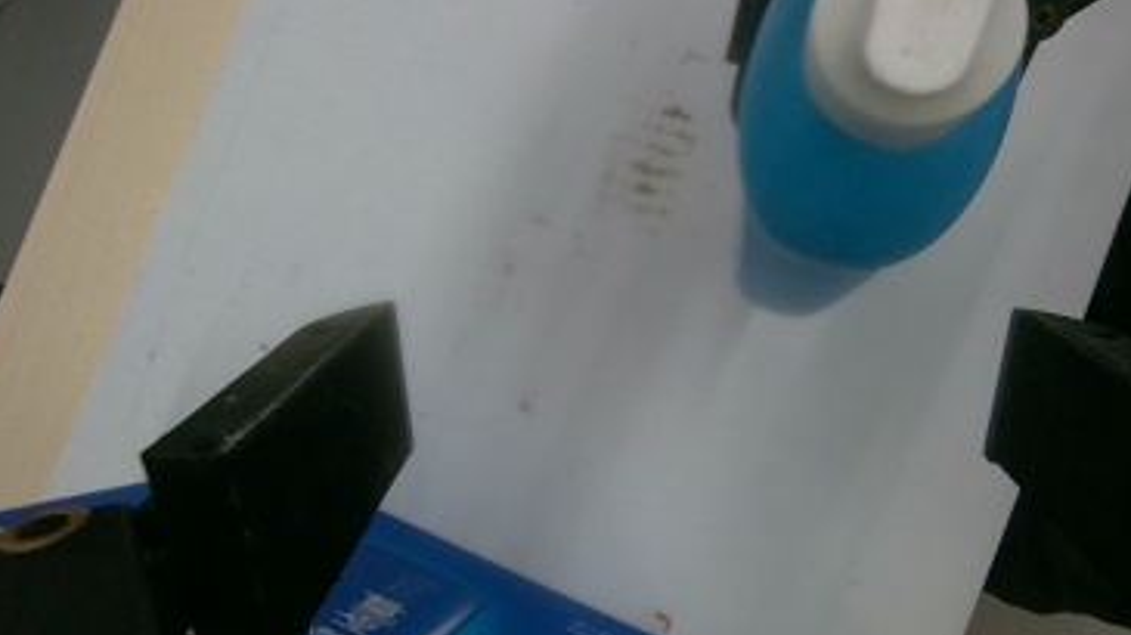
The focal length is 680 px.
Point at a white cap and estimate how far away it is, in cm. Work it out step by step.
Pixel: (918, 10)
Endpoints: (807, 44), (1024, 44)
Apparent size = 1024 - 807 = 217 px
Real size ≈ 3.3 cm
Distance from the camera = focal length * real size / apparent size = 680 * 3.3 / 217 = 10.3 cm
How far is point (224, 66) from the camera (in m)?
0.393
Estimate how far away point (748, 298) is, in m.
0.362
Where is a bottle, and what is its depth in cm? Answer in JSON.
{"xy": [878, 94], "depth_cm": 10.3}
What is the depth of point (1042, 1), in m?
0.154
